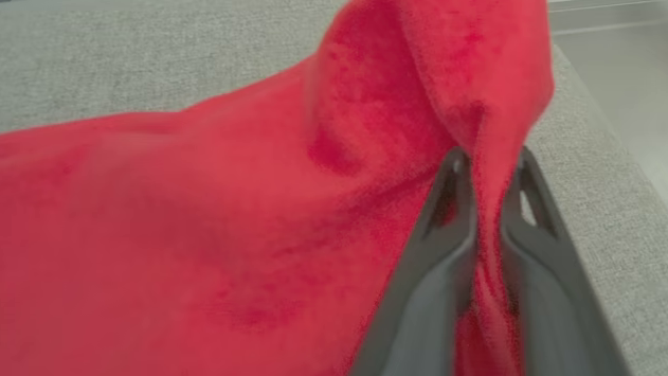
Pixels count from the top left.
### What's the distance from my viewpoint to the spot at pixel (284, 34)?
27 cm.

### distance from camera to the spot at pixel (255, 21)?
28 cm.

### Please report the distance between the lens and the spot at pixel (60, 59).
26 cm.

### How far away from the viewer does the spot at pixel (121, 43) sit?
27 cm.

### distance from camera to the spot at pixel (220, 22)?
28 cm.

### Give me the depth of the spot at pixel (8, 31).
27 cm.

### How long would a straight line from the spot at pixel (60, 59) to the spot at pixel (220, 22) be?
7 cm.

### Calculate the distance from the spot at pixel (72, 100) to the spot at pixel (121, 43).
4 cm.

